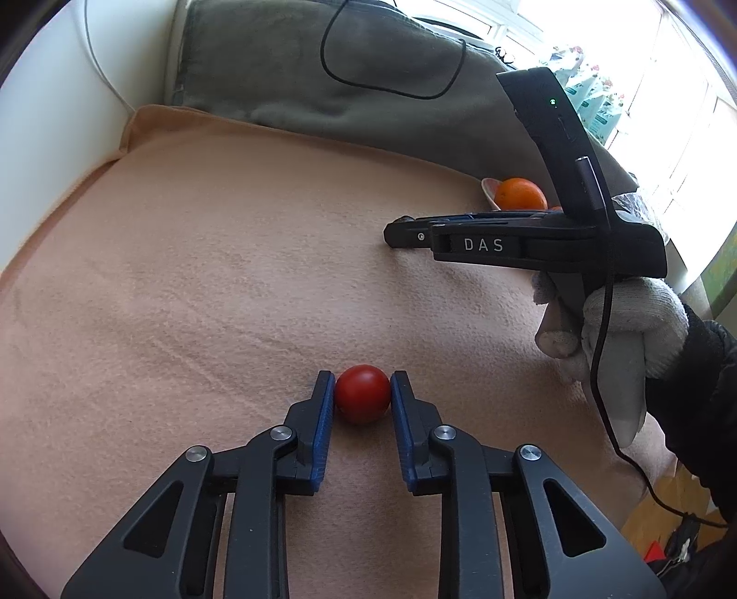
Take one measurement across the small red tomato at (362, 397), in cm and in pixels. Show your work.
Actual size ≈ 2.5 cm
Endpoints: (362, 364), (362, 424)
Apparent size = 424 - 364 = 60 px
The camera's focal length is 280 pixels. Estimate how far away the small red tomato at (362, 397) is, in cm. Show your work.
Depth = focal length · actual size / apparent size = 280 · 2.5 / 60 = 11.7 cm
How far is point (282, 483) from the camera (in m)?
0.063
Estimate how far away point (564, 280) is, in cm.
12.6
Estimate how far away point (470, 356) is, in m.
0.157
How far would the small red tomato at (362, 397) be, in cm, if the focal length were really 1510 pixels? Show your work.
Depth = focal length · actual size / apparent size = 1510 · 2.5 / 60 = 62.9 cm
